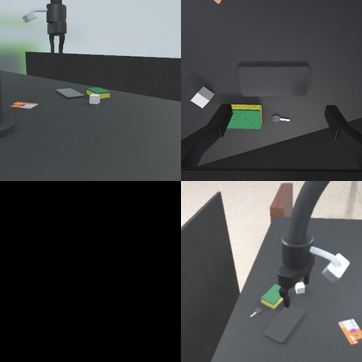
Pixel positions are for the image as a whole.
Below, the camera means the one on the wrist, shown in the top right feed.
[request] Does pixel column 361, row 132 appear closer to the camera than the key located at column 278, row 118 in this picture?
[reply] No
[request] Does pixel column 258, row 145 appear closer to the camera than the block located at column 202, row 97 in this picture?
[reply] No
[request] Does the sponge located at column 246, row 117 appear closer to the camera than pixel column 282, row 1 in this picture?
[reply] No
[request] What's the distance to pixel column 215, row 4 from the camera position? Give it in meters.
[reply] 0.24 m
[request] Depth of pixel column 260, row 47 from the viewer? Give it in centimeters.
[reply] 28 cm
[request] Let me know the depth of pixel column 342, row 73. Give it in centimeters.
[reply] 30 cm
